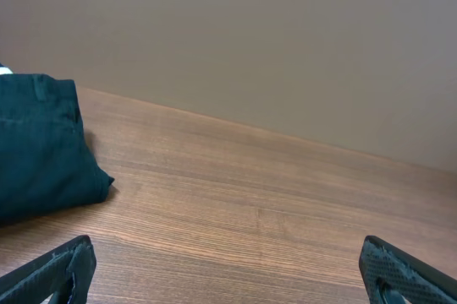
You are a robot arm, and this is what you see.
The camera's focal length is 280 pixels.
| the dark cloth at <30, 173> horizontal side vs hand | Left. |
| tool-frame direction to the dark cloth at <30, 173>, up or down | Down. |
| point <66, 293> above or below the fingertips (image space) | Below. |
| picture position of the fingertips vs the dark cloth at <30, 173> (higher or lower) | Lower. |
